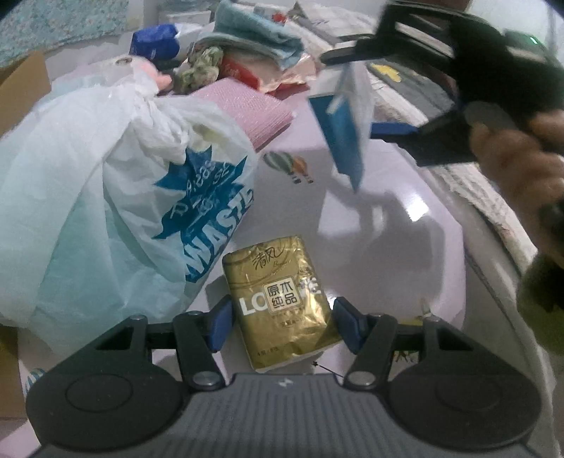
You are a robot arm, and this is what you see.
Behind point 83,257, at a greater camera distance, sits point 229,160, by 8.5 cm.
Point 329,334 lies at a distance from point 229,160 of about 13.3 cm.
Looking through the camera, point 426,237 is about 25.6 cm away.
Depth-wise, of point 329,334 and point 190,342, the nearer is point 190,342.
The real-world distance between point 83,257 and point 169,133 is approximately 8.6 cm.
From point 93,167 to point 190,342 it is 9.4 cm.
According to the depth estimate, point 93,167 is 9.8 cm from the camera.
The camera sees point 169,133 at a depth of 13.6 cm.
